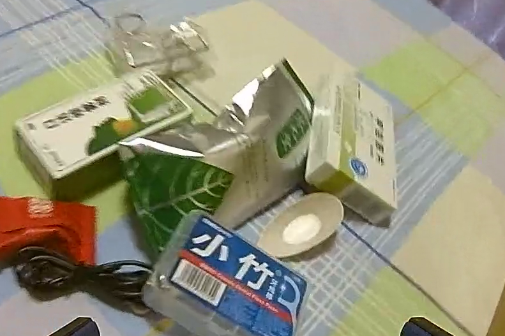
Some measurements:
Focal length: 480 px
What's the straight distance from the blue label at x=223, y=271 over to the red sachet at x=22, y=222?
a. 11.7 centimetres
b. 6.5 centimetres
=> a. 11.7 centimetres
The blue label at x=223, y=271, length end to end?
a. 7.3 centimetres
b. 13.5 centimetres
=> a. 7.3 centimetres
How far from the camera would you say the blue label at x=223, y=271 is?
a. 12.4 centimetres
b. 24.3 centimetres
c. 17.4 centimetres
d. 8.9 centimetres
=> b. 24.3 centimetres
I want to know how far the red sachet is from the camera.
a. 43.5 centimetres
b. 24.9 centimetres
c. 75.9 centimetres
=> b. 24.9 centimetres
